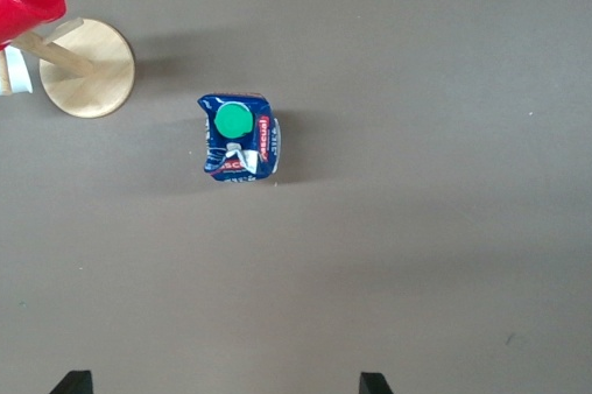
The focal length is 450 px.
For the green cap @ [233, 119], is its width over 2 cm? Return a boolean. true
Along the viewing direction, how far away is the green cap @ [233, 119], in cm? 41.1 cm
